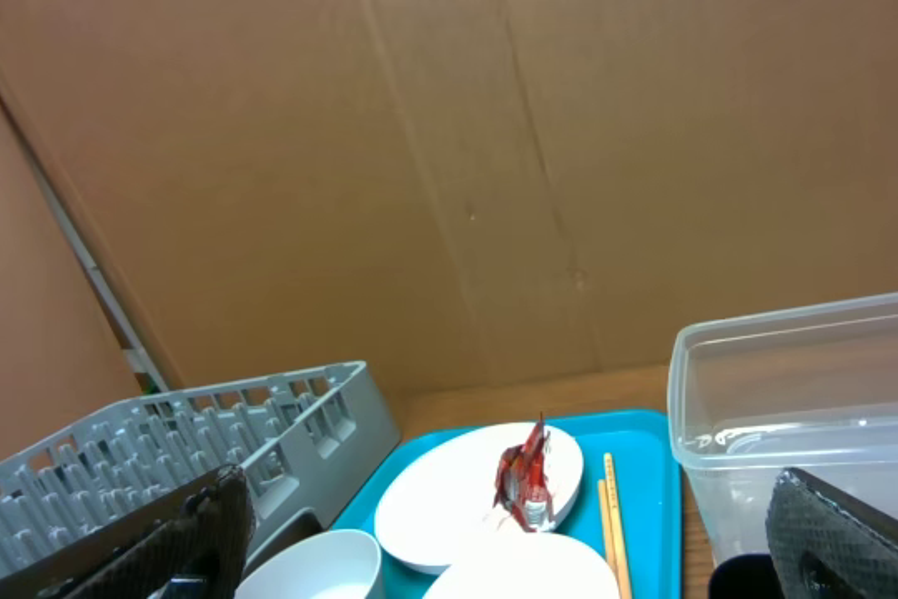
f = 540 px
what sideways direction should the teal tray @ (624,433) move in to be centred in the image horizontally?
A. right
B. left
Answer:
B.
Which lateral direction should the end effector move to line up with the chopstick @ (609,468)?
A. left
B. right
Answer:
B.
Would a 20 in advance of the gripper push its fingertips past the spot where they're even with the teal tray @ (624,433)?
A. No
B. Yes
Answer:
B.
